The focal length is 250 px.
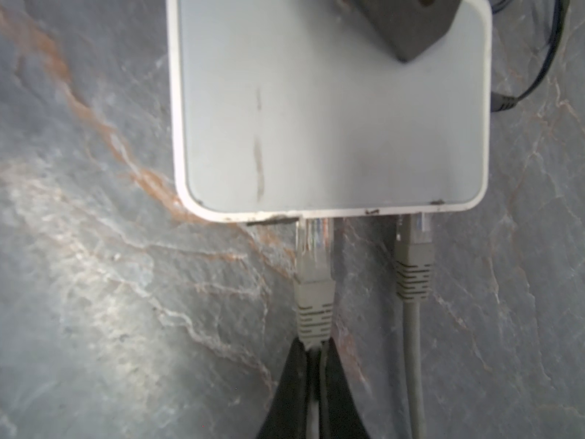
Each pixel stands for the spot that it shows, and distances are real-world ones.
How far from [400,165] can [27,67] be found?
0.114 meters

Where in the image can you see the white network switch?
[327,113]

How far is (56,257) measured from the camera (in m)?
0.081

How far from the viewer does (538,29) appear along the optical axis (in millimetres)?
112

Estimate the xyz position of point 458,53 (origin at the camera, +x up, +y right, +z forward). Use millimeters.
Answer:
(53, 57, 79)

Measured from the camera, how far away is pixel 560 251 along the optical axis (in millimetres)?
127

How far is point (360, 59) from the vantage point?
0.073m

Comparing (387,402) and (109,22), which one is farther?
(387,402)

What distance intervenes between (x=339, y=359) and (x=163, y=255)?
0.065 m

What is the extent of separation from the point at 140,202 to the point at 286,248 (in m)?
0.051

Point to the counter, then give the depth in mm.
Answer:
[69,266], 81 mm

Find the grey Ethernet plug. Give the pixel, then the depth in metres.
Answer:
(314,273), 0.083 metres

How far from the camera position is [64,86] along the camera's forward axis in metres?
0.077

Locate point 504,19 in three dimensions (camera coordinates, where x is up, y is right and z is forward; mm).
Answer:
(89, 101, 107)

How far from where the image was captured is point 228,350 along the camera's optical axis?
94 mm

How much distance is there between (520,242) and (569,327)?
66 mm

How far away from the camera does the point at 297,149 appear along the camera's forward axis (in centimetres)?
7.4

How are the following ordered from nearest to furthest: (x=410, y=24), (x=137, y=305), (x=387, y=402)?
(x=410, y=24)
(x=137, y=305)
(x=387, y=402)

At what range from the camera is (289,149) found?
74mm

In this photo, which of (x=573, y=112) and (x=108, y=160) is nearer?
(x=108, y=160)
